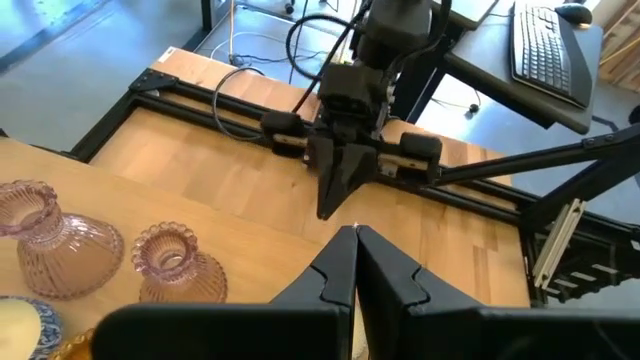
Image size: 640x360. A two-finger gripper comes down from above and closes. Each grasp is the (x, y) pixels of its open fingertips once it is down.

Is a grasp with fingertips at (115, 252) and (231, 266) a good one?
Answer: Yes

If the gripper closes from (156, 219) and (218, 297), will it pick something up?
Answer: Yes

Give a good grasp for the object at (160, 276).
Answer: [[126, 286], [212, 244]]

